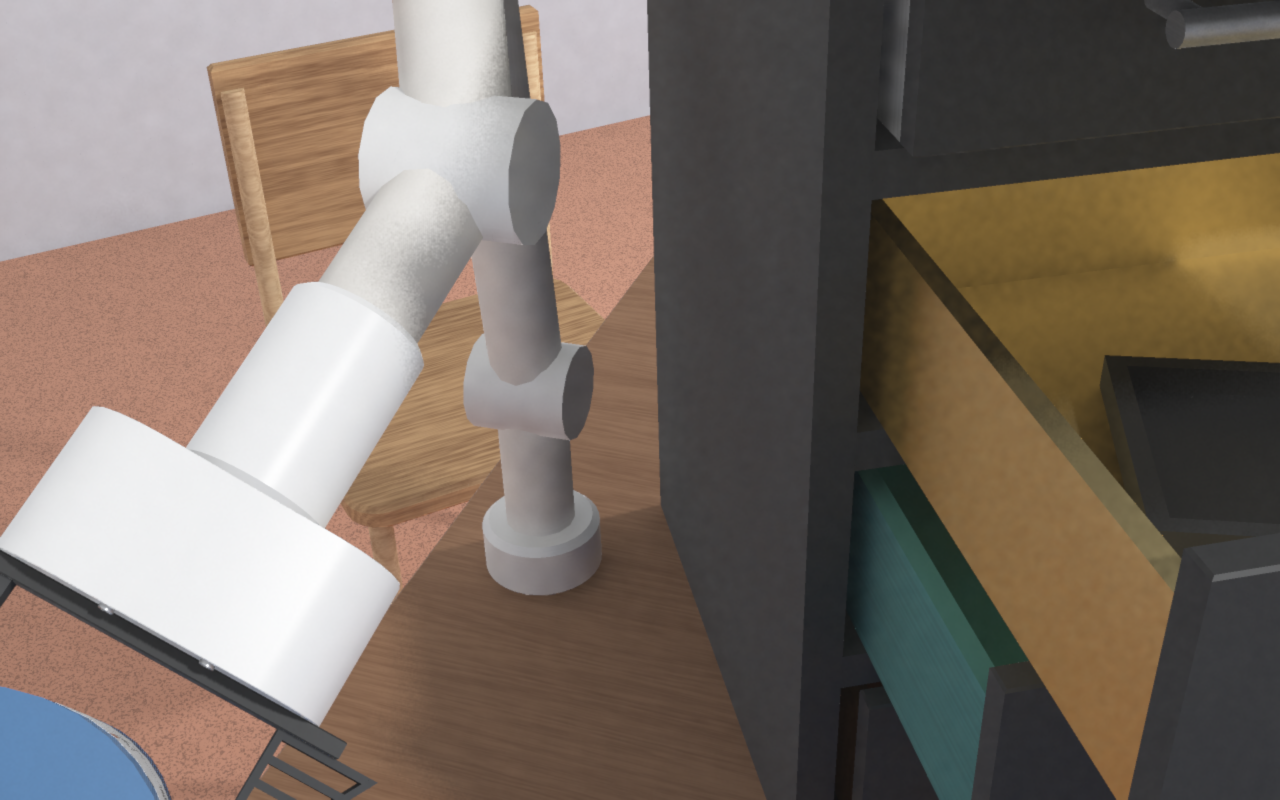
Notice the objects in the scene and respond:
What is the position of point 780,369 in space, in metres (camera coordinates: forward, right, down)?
(0.553, 0.054, -0.012)

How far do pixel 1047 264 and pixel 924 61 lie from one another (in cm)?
19.9

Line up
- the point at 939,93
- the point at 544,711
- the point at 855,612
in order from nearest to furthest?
the point at 939,93 < the point at 855,612 < the point at 544,711

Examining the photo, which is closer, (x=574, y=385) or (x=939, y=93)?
(x=939, y=93)

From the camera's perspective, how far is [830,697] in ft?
1.955

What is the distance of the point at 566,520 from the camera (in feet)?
2.678

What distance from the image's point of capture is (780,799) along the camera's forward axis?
65.7 cm

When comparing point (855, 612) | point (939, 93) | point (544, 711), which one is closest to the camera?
point (939, 93)

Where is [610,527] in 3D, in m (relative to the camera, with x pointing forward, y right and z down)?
(0.875, -0.018, 0.078)

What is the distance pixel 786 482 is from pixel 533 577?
27.9 cm

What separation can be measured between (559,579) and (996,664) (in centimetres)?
30.5

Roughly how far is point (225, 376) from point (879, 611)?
2341mm

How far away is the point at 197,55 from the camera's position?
124.52 inches

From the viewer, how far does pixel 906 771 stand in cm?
61.2

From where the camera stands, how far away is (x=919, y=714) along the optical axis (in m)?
0.530

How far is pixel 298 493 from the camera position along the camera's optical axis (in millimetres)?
450

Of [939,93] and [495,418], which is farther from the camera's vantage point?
[495,418]

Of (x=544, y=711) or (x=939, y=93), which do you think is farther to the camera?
(x=544, y=711)

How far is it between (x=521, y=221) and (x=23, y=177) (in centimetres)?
294.4

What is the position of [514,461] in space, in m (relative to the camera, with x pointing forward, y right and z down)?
(0.788, -0.069, 0.034)

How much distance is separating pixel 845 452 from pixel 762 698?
0.601ft

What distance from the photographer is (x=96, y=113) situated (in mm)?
3119

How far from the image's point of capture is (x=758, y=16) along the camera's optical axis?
518 millimetres
